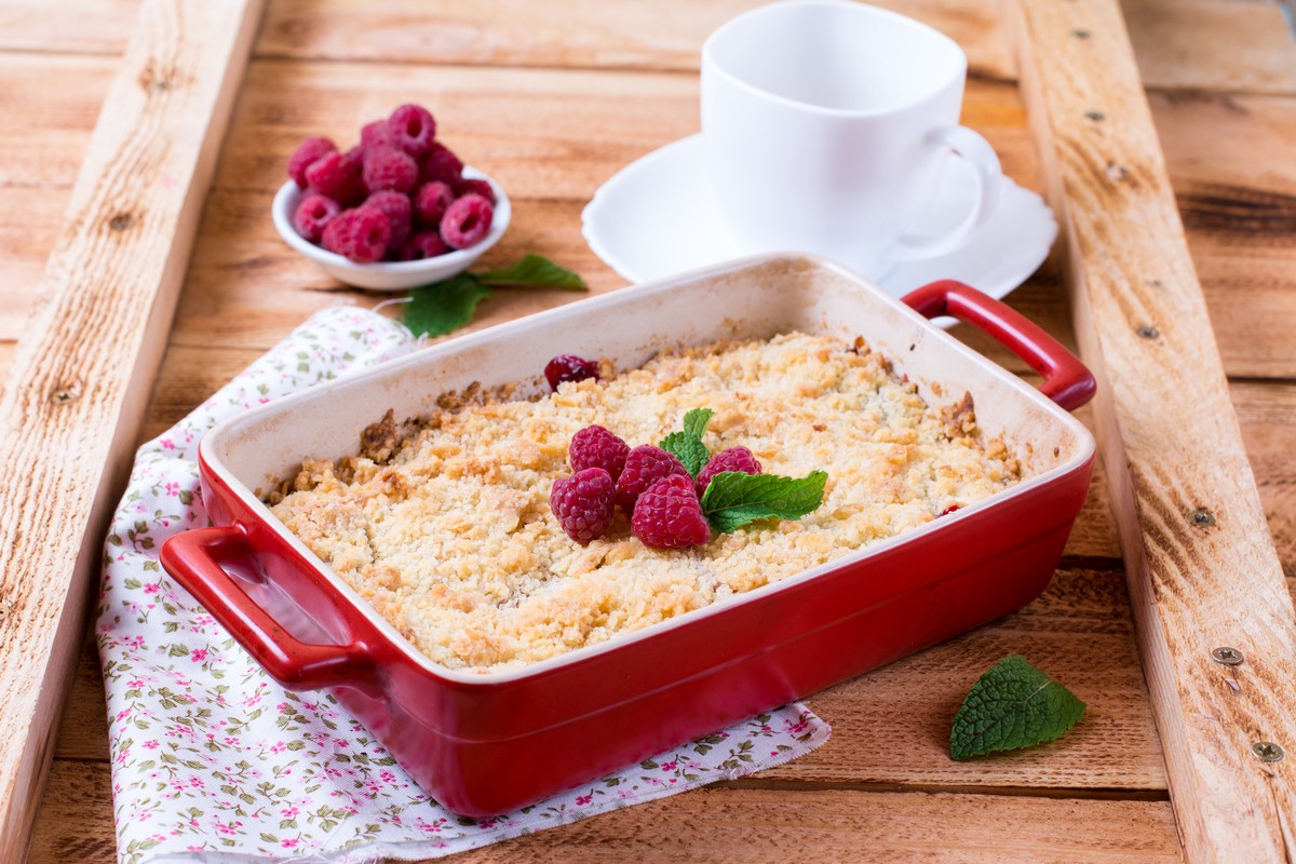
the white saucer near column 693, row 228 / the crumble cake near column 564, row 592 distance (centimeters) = 21.1
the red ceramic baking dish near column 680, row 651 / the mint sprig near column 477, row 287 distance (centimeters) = 22.1
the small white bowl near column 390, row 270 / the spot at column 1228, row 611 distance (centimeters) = 29.2
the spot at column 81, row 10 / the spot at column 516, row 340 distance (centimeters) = 34.5
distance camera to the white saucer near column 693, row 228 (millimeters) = 792
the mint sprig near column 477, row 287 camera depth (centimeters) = 77.0
